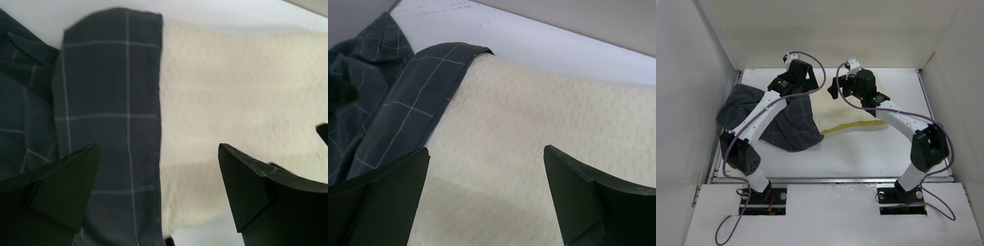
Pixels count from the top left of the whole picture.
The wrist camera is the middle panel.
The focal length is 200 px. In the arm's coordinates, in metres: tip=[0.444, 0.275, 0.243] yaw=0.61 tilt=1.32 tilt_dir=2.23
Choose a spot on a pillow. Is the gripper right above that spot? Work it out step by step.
Pillow: at (533, 133)
Spot straight below the gripper: (506, 179)
Offset right in the picture ≈ 0.038 m
Offset up in the picture ≈ 0.058 m
Picture right, in the arm's axes = (cos(yaw), sin(yaw)) = (cos(0.61), sin(0.61)) = (0.820, 0.573)
Picture up, in the arm's axes = (-sin(yaw), cos(yaw)) = (-0.573, 0.820)
Move = offset right × picture right + offset up × picture up = 0.038 × (0.820, 0.573) + 0.058 × (-0.573, 0.820) = (-0.002, 0.069) m
Goal = tip + move = (0.444, 0.275) + (-0.002, 0.069) = (0.442, 0.344) m
Length of the move = √((-0.002)² + 0.069²) = 0.069 m
Lined up (within 0.02 m)? 0.069 ≥ 0.02, so no
